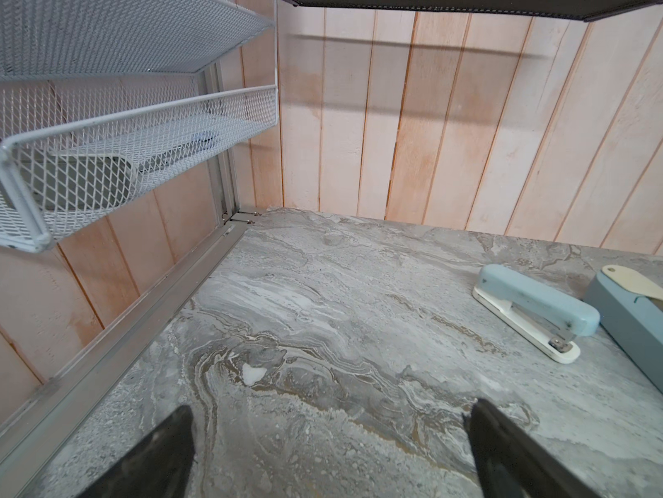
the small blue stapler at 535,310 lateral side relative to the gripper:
right
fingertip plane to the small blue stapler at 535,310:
0.15 meters
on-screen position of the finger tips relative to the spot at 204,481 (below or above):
above
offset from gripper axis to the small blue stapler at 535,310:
0.19 meters to the right, 0.07 meters down
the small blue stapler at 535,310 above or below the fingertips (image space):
above
